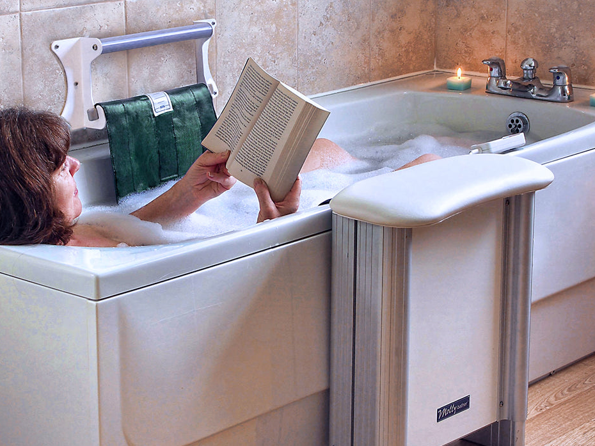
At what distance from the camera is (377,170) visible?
2.46 meters

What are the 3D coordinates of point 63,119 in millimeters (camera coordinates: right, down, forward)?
(-384, -169, 1631)

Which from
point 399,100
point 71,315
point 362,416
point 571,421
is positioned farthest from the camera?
point 399,100

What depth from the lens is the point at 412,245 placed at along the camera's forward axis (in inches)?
63.9

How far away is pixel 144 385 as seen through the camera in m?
1.45

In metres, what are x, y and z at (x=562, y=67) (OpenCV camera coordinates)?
(0.68, -0.40, 2.58)

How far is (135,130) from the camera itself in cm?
212

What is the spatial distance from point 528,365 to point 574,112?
854 millimetres

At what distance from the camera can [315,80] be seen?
2.67 metres

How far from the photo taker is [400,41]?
114 inches

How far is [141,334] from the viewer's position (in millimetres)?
1426

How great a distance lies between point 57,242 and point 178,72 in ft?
2.83

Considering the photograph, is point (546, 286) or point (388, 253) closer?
point (388, 253)

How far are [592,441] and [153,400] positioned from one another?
0.97m

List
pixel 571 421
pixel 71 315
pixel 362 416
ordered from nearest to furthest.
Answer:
pixel 71 315 < pixel 362 416 < pixel 571 421

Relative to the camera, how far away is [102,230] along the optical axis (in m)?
1.86

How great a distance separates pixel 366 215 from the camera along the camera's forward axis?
158 centimetres

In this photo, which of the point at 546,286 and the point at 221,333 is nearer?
the point at 221,333

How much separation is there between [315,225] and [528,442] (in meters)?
0.70

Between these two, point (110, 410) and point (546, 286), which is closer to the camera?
point (110, 410)

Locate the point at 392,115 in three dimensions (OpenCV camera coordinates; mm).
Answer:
(262, -297, 2766)

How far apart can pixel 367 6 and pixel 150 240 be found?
1.19 meters

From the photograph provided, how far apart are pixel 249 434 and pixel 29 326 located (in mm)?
417
